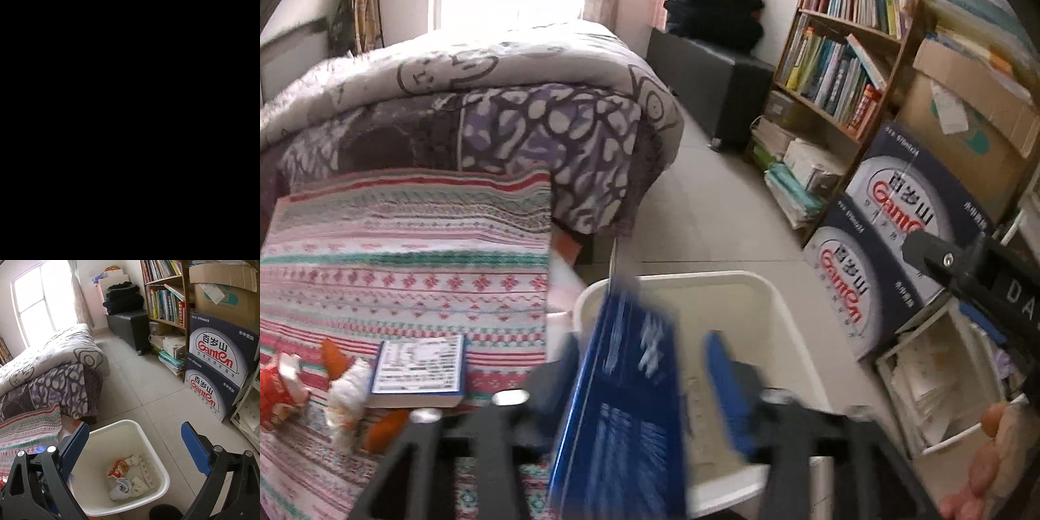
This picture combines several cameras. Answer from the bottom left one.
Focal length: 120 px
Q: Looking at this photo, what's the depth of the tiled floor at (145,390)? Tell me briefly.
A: 0.802 m or so.
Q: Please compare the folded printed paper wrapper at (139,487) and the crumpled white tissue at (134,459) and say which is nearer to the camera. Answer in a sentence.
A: The folded printed paper wrapper is in front.
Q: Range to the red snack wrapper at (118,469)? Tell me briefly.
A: About 0.403 m from the camera.
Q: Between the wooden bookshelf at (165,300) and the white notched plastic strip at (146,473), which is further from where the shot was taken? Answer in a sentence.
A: My answer is the wooden bookshelf.
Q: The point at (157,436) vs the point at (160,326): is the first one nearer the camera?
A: yes
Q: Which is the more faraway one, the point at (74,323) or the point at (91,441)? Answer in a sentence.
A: The point at (74,323) is more distant.
